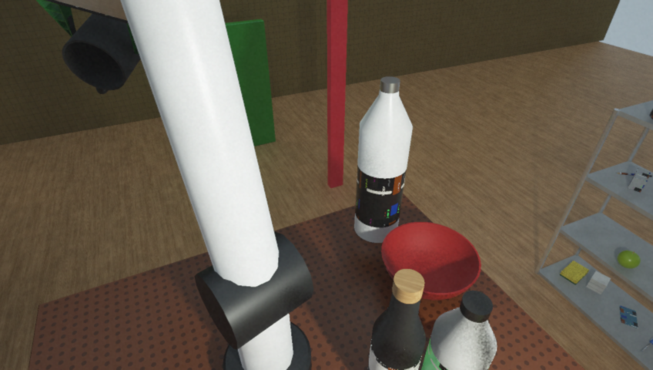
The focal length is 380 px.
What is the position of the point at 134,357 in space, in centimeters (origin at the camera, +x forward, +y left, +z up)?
(55.4, 28.2, -25.2)

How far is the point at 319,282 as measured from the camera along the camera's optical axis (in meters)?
0.661

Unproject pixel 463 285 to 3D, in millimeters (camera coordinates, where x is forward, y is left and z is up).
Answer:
(620, -226, -165)

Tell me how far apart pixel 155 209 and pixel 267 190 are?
591mm

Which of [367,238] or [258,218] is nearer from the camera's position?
[258,218]

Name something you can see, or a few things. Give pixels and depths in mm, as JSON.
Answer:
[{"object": "mug", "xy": [98, 60], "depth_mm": 553}, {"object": "bowl", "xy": [433, 257], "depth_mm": 696}, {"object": "bottle", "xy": [463, 337], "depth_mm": 393}]

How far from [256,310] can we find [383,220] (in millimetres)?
369

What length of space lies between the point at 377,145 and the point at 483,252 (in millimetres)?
1334

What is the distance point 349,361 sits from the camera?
1.796 ft

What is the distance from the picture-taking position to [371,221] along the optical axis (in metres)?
0.708

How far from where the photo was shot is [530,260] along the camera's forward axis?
168.4cm

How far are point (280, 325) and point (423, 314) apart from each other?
271 millimetres

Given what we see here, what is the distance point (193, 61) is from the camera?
28.3cm

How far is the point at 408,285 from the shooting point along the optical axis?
370 millimetres

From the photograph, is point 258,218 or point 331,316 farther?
point 331,316

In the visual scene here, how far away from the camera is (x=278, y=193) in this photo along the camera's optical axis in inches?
81.78

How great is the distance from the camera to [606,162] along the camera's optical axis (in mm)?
2313

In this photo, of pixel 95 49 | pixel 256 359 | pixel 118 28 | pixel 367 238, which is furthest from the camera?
pixel 367 238
